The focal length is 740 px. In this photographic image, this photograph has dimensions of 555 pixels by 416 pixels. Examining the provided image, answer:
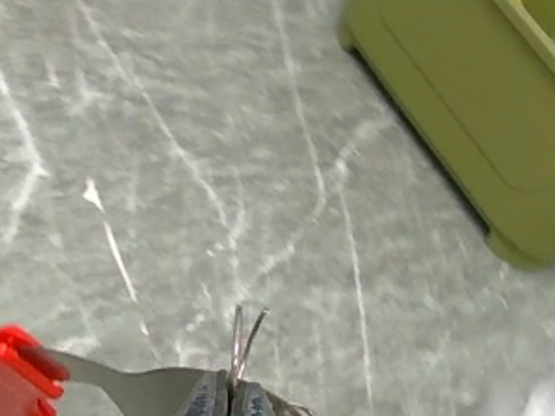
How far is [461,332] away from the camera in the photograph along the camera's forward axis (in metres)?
0.60

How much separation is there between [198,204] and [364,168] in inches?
7.14

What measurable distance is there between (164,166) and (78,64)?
0.11 metres

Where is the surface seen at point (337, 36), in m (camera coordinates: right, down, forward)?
(0.061, -0.170, 0.773)

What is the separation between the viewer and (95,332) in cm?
44.6

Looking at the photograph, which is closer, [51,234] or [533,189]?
[51,234]

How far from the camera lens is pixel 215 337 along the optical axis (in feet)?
1.59

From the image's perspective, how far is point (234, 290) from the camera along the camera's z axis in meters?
0.52

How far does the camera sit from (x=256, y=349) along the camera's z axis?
1.626 feet

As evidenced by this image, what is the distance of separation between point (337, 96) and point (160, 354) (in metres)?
0.34

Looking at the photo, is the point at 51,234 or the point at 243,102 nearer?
the point at 51,234

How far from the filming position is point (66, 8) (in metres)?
0.61

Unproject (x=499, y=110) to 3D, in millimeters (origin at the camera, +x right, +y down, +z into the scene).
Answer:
(185, -80, 633)

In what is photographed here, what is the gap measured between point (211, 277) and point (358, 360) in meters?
0.12

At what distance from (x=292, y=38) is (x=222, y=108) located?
0.15 m

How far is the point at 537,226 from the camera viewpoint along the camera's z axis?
2.101 feet

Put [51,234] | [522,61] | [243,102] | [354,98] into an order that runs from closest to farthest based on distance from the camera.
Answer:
[51,234], [522,61], [243,102], [354,98]

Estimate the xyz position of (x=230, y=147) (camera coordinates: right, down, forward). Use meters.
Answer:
(-0.038, -0.047, 0.603)

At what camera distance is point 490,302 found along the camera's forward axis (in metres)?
0.64

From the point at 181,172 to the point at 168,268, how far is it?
8.9 centimetres

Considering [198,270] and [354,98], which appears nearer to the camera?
[198,270]

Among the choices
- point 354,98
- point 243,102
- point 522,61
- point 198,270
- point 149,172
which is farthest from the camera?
point 354,98

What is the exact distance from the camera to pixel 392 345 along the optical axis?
555mm
